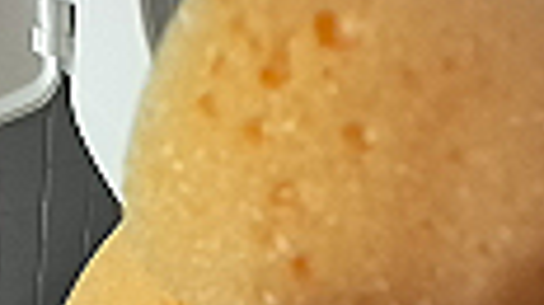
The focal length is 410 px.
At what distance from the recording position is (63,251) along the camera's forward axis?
2.457 feet

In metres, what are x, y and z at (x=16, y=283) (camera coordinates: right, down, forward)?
(-0.464, 0.239, 0.710)

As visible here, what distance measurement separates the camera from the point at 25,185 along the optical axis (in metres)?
0.65

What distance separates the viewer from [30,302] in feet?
2.45

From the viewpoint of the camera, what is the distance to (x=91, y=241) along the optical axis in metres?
0.78

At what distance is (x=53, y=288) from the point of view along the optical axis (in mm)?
769

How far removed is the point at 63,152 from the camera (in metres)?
0.67

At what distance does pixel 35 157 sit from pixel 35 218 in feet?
0.39

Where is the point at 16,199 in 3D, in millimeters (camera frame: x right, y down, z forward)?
(-420, 77, 645)

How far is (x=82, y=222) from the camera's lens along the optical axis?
0.75 m

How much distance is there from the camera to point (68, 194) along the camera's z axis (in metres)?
0.71

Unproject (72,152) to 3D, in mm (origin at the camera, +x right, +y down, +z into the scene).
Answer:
(-340, 0, 678)

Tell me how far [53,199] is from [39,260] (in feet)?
0.42

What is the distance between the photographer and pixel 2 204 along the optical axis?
0.63m

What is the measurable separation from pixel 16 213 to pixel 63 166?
107 mm
